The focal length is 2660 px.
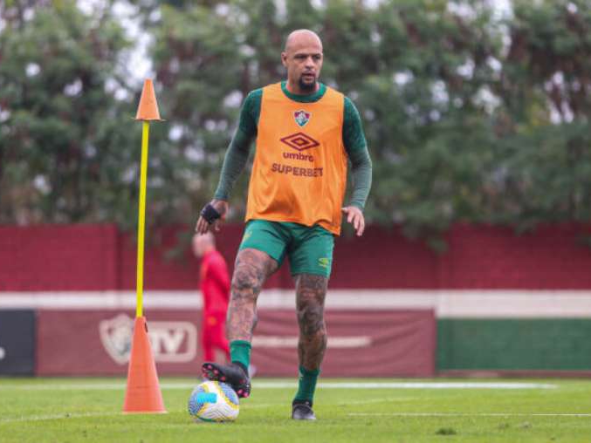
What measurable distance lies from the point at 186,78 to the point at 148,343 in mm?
32693

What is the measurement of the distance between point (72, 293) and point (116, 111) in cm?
377

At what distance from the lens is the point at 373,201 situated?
49.1 meters

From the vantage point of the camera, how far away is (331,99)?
15.5 metres

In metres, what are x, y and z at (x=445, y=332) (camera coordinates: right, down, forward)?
(2.47, 1.83, 43.72)

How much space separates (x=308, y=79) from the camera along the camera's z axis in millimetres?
15125

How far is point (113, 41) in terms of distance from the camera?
2046 inches

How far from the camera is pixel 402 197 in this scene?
1938 inches

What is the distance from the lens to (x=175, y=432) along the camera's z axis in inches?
533

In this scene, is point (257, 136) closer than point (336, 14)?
Yes

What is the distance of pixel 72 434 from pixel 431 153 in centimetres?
3430

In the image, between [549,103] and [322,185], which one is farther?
[549,103]

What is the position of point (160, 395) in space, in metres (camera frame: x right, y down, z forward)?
(-0.90, 1.16, 17.69)

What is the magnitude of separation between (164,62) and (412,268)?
609 cm

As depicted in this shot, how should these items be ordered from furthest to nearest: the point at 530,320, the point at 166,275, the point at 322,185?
the point at 166,275, the point at 530,320, the point at 322,185

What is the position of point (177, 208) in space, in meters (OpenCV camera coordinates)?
(-2.30, -0.25, 51.81)

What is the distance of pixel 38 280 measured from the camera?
52.4m

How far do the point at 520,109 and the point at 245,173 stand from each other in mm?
5427

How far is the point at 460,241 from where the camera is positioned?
161 ft

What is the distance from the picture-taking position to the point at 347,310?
163ft

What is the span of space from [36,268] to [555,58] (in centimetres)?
1119

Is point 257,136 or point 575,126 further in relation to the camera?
point 575,126

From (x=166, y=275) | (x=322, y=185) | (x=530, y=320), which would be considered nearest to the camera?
(x=322, y=185)
